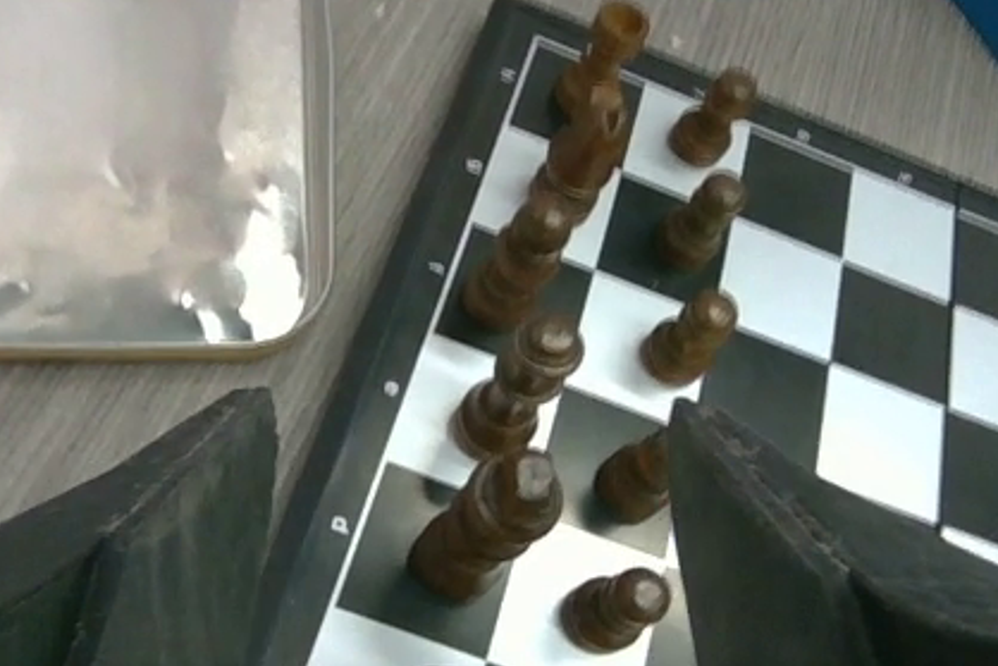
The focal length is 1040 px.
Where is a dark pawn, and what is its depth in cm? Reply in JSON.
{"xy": [504, 509], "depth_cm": 16.8}
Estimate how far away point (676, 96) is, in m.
0.282
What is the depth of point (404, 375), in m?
0.225
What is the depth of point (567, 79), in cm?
26.5
